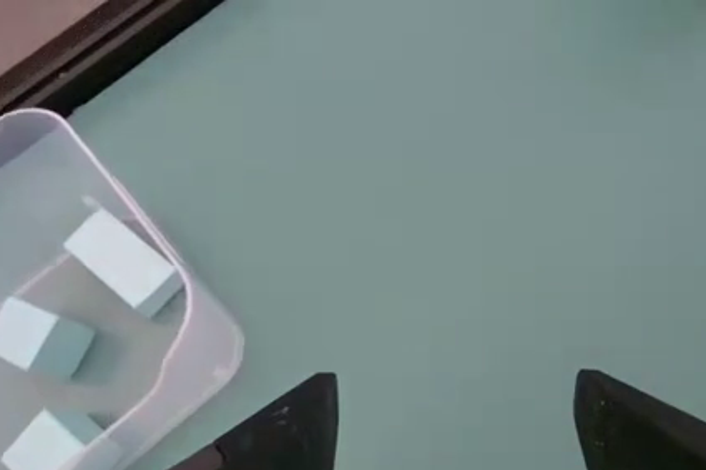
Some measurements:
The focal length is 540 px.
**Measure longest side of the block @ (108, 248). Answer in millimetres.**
64

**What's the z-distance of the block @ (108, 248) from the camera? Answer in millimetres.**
281

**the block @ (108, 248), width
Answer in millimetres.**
29

